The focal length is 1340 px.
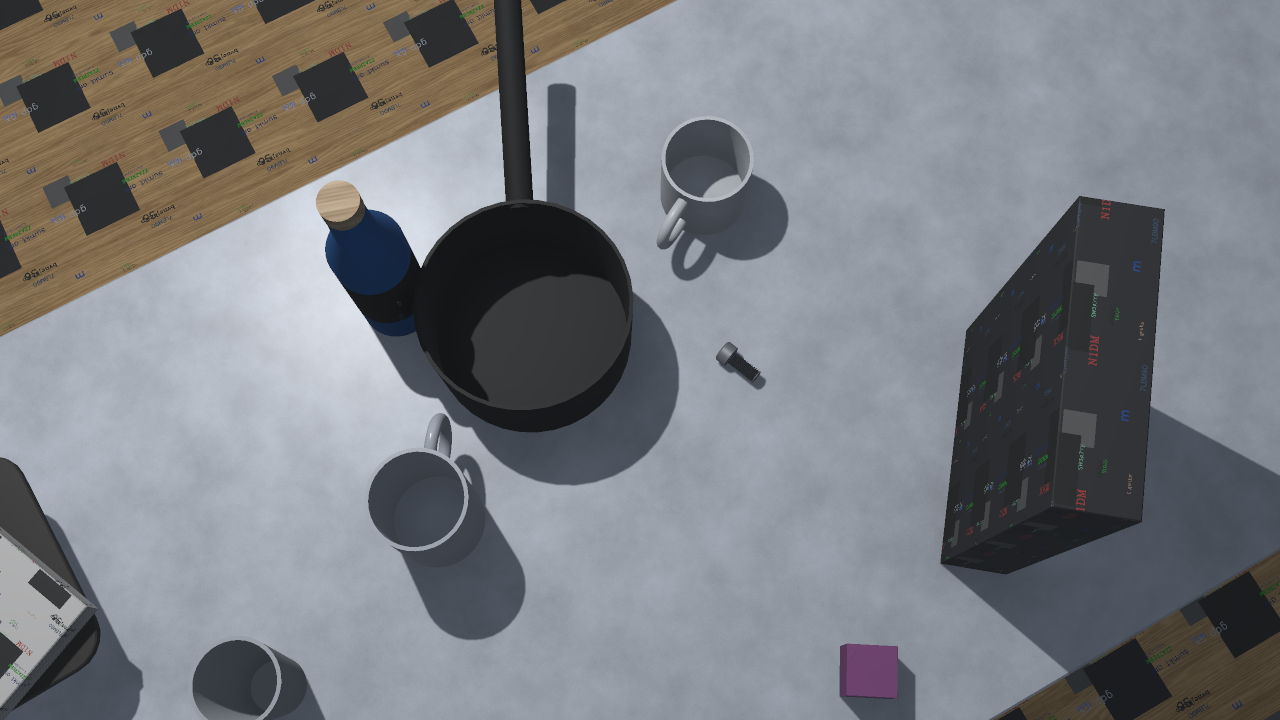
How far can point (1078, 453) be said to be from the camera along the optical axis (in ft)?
2.590

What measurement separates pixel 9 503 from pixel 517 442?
1.271ft

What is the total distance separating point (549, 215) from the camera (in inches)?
42.18

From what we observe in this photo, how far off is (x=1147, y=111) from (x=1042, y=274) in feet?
1.212

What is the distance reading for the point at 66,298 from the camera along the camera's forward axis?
70.02 inches

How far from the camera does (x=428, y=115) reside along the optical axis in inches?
72.64

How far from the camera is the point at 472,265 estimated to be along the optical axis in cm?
113.1

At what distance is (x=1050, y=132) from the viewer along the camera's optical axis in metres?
1.170

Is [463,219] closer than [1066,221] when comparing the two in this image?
No

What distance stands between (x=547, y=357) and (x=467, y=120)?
229 mm

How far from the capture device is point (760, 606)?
3.496 ft

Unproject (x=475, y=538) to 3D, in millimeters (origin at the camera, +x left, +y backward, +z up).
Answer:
(130, -1056, -141)

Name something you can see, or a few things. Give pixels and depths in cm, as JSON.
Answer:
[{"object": "pot", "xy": [524, 288], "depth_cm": 113.0}, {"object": "bolt", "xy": [736, 361], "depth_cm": 110.3}]

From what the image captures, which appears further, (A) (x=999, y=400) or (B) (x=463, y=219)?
(B) (x=463, y=219)

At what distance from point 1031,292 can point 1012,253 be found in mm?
235

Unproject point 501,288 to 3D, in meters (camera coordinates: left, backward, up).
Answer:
(0.117, -1.130, 0.060)

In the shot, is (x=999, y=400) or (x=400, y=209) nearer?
(x=999, y=400)

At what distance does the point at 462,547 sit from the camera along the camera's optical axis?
1.034 meters
